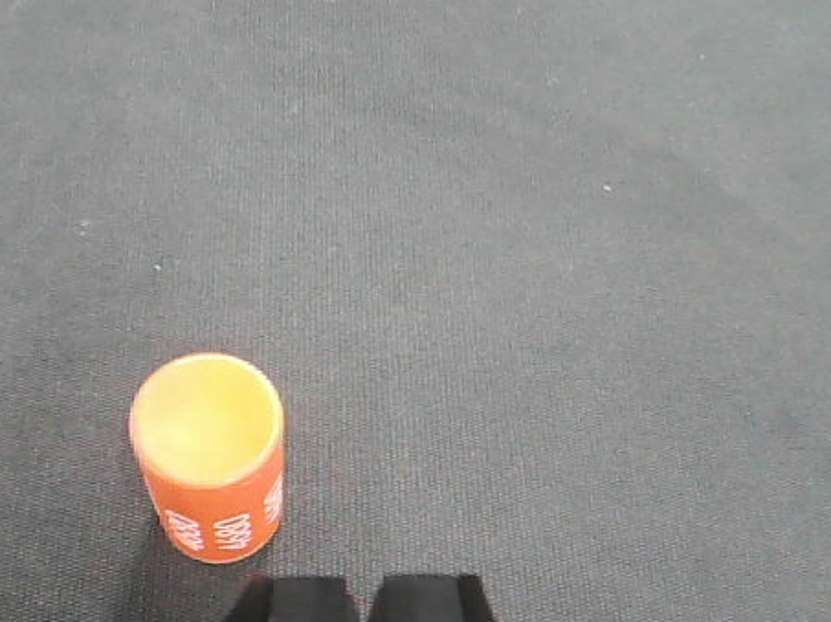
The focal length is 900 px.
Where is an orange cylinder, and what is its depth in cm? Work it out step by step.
Pixel: (208, 413)
Edge pixels: (138, 457), (283, 457)
Apparent span = 283 − 138 = 145 px
Actual span ≈ 4.2 cm
Distance = focal length × actual span / apparent span = 900 × 4.2 / 145 = 26.1 cm
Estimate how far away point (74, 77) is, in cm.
42.8
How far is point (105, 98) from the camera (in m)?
0.424
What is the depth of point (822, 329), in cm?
38.3
